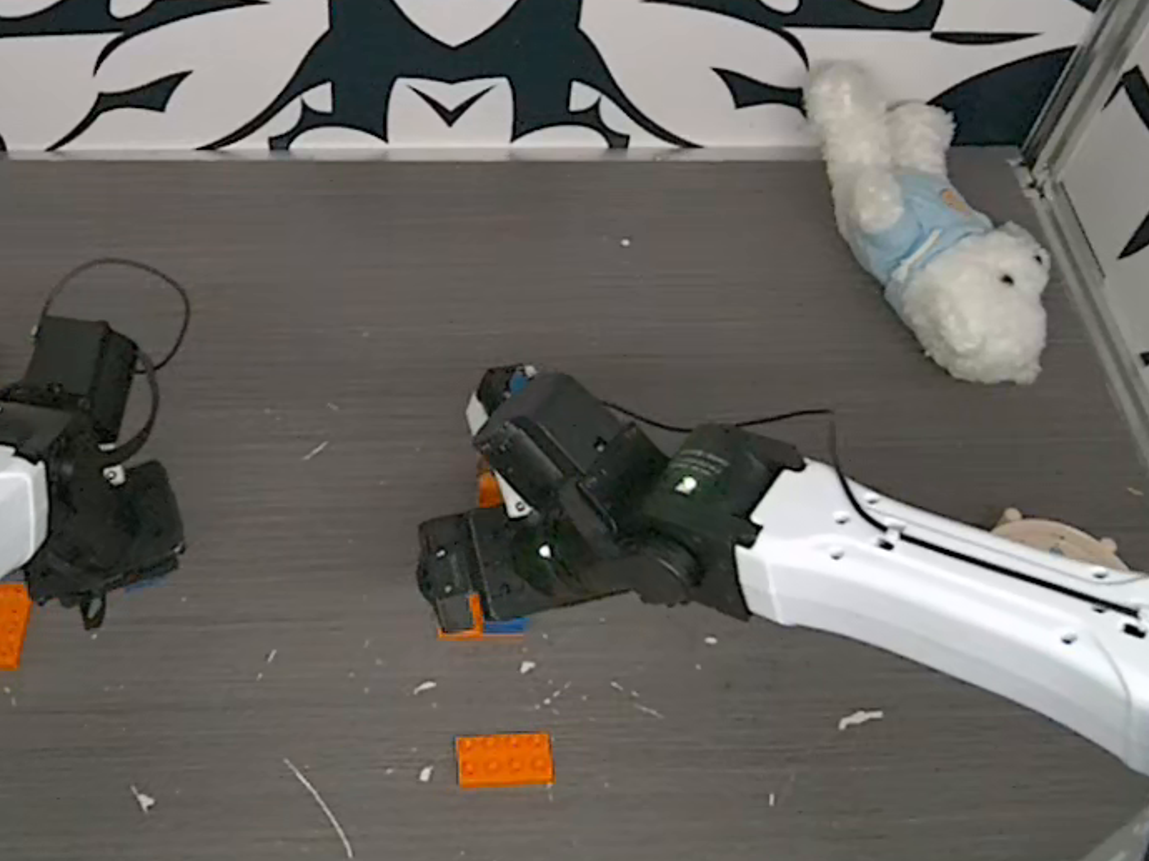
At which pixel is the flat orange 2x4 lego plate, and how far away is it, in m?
(483, 756), 0.860 m
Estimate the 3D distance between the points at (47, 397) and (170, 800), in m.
0.32
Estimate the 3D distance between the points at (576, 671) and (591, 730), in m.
0.04
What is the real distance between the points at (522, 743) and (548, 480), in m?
0.31
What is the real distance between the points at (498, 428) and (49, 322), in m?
0.28
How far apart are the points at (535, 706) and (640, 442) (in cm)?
32.7
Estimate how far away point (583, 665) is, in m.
0.91
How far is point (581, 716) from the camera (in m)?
0.89
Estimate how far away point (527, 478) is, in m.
0.65
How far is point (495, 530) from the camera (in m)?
0.74
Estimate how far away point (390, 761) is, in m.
0.87
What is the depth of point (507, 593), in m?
0.73
